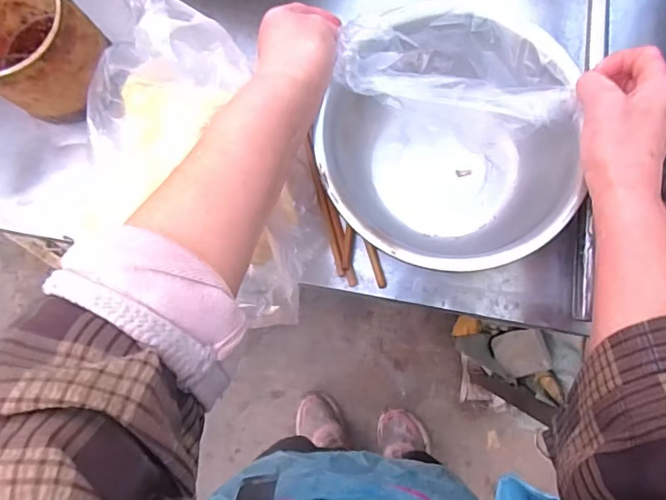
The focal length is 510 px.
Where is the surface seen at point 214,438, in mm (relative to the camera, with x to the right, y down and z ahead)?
(-260, 419, 1162)

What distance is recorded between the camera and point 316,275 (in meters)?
0.457

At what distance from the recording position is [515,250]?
0.364 m

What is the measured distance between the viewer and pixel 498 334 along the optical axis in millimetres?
990

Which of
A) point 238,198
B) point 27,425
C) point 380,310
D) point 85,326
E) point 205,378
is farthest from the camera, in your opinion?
point 380,310

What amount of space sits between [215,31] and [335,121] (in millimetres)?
102

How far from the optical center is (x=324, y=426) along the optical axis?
111.8 centimetres

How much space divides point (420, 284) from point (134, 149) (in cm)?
25.0

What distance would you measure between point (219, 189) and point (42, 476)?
0.166m

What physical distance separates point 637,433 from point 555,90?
0.818 feet

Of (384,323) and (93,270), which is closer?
(93,270)

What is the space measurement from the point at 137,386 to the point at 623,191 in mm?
302

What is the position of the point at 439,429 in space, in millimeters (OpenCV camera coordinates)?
(246, 410, 1147)

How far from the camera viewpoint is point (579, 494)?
28.1 centimetres

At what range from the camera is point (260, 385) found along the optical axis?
1.201 meters

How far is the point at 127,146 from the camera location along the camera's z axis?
0.406m

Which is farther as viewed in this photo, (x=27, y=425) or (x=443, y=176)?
(x=443, y=176)

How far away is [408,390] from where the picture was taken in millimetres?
1176

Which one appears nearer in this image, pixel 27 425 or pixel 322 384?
pixel 27 425

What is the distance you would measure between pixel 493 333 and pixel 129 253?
86.0 cm

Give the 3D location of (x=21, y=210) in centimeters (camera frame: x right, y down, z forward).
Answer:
(-28.1, -3.5, 50.3)

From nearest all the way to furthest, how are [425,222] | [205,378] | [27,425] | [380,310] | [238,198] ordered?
[27,425]
[205,378]
[238,198]
[425,222]
[380,310]

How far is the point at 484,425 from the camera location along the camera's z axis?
3.690 ft
